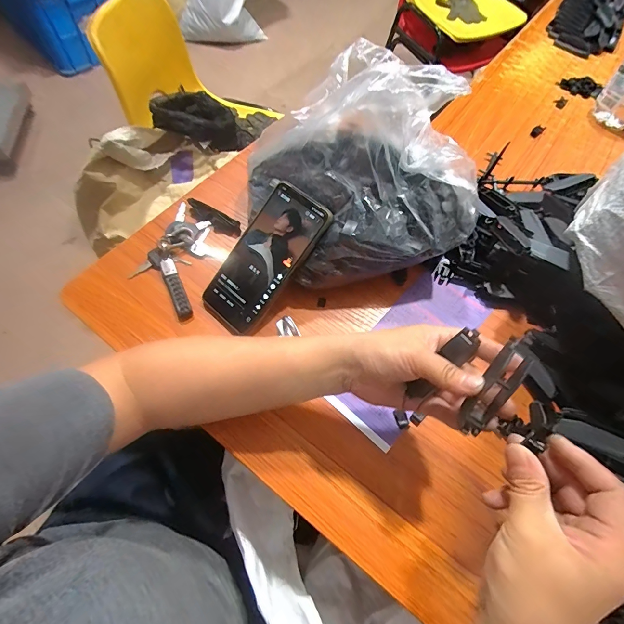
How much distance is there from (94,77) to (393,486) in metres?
1.79

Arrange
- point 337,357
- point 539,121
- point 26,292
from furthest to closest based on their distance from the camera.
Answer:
1. point 26,292
2. point 539,121
3. point 337,357

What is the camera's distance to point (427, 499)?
0.33 m

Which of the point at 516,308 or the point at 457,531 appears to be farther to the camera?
the point at 516,308

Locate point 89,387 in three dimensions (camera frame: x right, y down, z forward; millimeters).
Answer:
(-167, 57, 264)

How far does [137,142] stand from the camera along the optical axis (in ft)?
2.47

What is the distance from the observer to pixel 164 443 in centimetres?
46.9

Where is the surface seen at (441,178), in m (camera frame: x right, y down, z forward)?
(0.143, -0.146, 0.379)

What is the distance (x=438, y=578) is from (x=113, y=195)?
84.1cm

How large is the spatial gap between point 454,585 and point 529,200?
46.8 cm

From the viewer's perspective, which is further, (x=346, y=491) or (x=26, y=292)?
(x=26, y=292)

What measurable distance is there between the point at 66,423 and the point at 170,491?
279 mm

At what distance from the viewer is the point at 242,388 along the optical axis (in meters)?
0.29

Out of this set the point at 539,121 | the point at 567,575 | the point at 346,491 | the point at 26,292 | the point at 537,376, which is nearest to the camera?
the point at 567,575

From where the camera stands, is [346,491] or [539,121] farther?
[539,121]

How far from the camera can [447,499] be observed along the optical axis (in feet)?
1.08

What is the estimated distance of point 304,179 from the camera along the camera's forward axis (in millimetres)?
394

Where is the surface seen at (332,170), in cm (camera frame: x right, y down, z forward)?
(2.1, -14.5, 35.6)

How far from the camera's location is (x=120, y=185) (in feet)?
2.45

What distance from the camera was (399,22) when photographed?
1.29 m

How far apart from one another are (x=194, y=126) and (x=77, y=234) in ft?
2.16

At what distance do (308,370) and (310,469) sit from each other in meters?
0.12

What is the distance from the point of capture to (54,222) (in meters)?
1.17
